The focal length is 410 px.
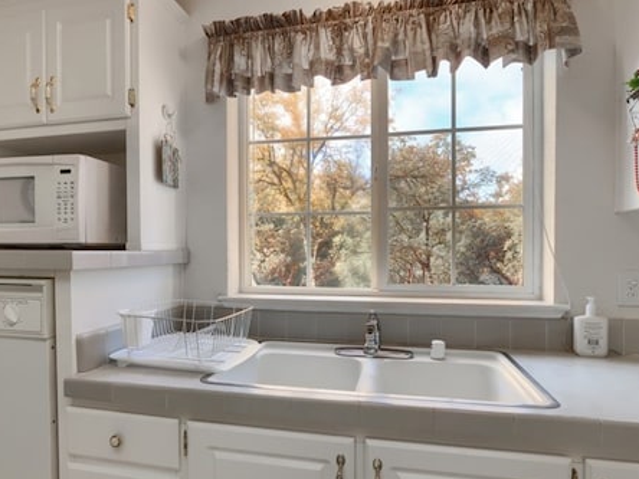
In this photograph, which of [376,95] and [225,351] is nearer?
[225,351]

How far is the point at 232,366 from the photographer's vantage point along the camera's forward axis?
4.15 feet

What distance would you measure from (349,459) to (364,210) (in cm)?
102

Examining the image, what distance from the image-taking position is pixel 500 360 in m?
1.41

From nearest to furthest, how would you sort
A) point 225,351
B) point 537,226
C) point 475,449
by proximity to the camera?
point 475,449 < point 225,351 < point 537,226

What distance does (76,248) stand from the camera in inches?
54.6

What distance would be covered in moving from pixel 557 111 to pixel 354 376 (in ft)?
3.96

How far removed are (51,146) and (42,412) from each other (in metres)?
1.14

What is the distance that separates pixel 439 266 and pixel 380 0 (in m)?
1.08

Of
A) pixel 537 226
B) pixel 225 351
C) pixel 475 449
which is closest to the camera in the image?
pixel 475 449

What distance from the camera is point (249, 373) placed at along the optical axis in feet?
4.48

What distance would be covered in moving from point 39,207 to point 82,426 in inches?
28.7

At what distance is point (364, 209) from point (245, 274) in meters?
0.60

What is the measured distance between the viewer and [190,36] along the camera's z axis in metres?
1.80

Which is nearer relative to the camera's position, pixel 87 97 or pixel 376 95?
pixel 87 97

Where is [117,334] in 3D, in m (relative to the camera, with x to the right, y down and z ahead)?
(-0.69, 0.32, 1.32)

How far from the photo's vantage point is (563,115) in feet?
5.10

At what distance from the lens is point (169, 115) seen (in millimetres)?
1637

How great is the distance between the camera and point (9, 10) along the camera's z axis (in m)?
1.51

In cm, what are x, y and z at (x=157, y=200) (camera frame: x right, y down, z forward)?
(-63, -15, 155)

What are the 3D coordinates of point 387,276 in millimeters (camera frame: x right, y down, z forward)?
(283, 162, 1730)

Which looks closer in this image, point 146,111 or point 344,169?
point 146,111

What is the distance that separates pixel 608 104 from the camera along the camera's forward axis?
153 centimetres
